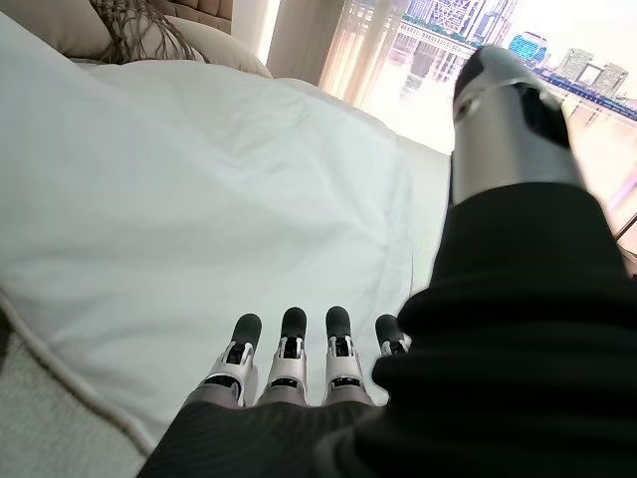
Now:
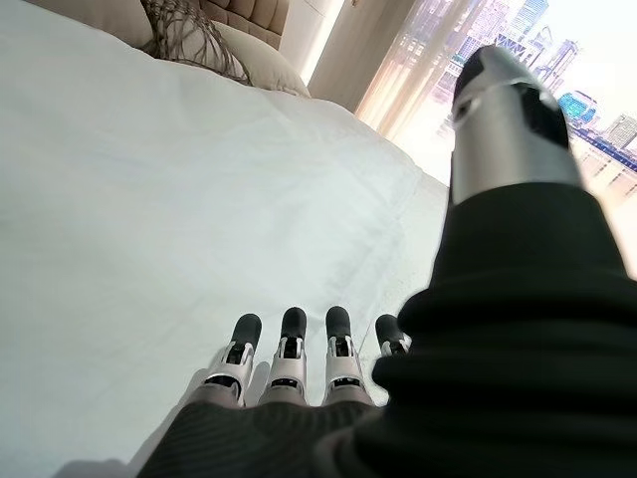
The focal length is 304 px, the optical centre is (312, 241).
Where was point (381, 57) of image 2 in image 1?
[333, 27]
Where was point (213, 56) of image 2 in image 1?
[173, 50]
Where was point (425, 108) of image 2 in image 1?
[385, 72]
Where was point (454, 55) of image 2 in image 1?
[404, 15]
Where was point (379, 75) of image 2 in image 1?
[335, 46]
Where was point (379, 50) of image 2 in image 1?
[330, 20]
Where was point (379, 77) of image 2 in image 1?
[335, 48]
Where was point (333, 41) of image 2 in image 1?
[283, 18]
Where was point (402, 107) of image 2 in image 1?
[363, 74]
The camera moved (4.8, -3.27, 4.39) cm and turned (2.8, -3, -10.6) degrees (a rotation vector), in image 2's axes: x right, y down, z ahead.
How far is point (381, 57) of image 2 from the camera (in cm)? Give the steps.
In image 1: (333, 27)
Lens distortion: small
With the camera's turn undone = (333, 27) rotated by (-2.8, 3, 10.6) degrees = (385, 55)
Parallax in x = 385 - 381 = 4 px, too small to triangulate
Depth by eye ≈ 267.5 cm
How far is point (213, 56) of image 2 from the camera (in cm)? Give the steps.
In image 1: (173, 50)
Lens distortion: small
With the camera's turn undone = (173, 50) rotated by (-2.8, 3, 10.6) degrees = (230, 54)
Parallax in x = 230 - 213 = 17 px
Pixels from centre = 230 - 312 = -82 px
Depth = (focal length × move right - pixels from centre × move ahead) / parallax = (304 × 4.8 - (-82) × 4.39) / 17 = (1459.2 - (-359.98)) / 17 = 1819.18 / 17 = 107.0 cm
